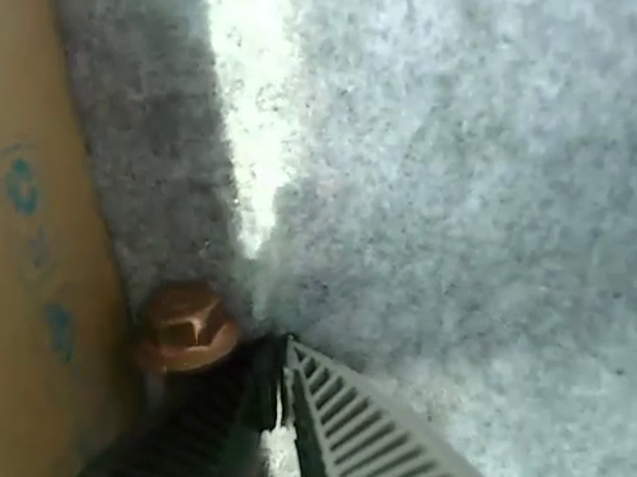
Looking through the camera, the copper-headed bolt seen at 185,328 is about 10.0 centimetres away.
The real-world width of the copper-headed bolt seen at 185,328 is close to 1.8 centimetres.
